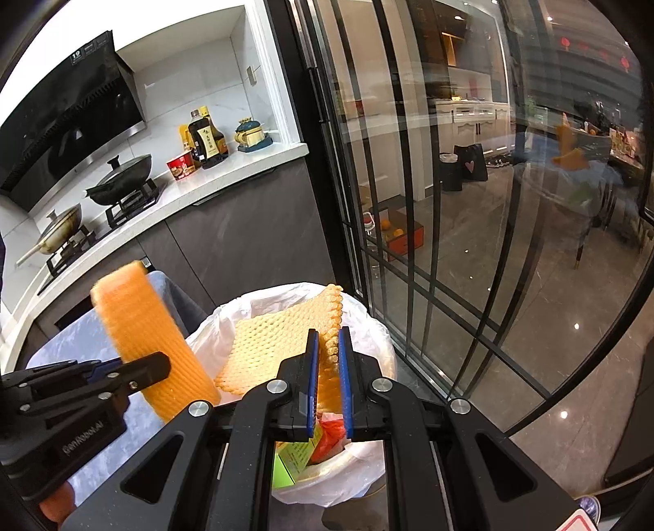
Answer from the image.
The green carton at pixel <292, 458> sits 15.0 cm from the camera.
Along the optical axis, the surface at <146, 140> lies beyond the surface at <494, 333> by 39.6 cm.
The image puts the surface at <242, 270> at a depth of 89.9 cm.
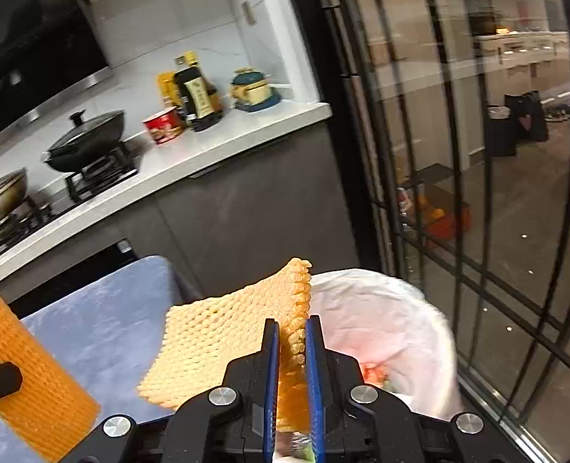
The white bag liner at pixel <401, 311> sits 36.7 cm from the camera.
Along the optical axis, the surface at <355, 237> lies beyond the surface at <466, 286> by 40.7 cm.
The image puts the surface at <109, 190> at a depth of 83.9 cm.
